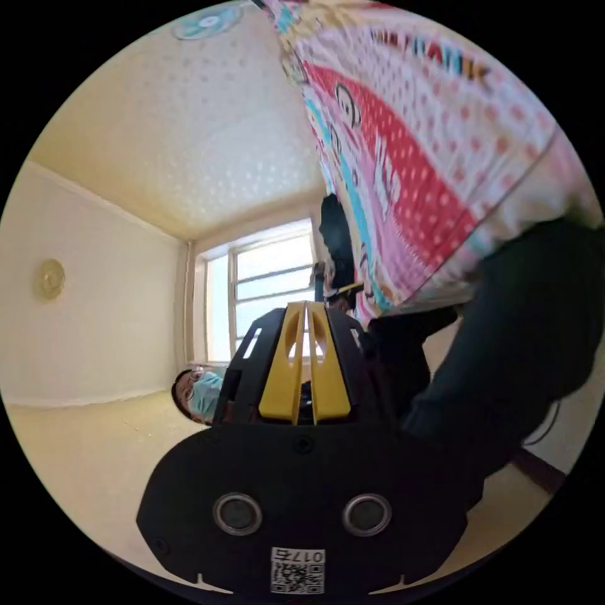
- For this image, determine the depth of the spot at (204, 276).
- Close to 281.1 cm.
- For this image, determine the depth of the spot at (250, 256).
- Close to 258.4 cm.
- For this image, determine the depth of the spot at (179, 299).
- Close to 254.2 cm.
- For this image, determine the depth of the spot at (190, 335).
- Close to 248.4 cm.
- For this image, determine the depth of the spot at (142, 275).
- Close to 190.4 cm.
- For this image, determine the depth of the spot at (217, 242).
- Close to 253.5 cm.
